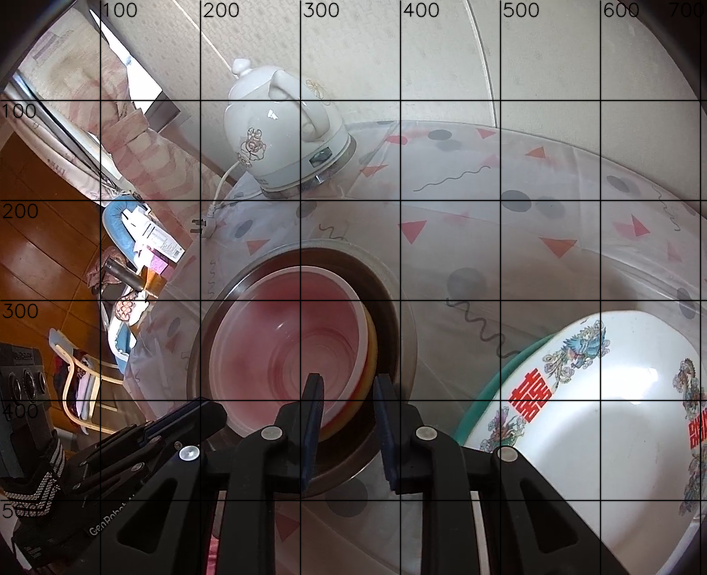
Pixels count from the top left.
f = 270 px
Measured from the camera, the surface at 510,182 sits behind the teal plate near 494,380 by 6.7 cm.
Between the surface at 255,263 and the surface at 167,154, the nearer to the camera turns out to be the surface at 255,263.
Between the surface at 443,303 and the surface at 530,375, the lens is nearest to the surface at 530,375.
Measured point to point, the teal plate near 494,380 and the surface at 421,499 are 8.8 cm apart.
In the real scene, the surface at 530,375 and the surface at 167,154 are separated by 64.0 cm, point to point.
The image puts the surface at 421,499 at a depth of 13.7 cm.
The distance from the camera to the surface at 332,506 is 15.4 cm.
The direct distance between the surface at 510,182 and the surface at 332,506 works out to 31.6 cm.
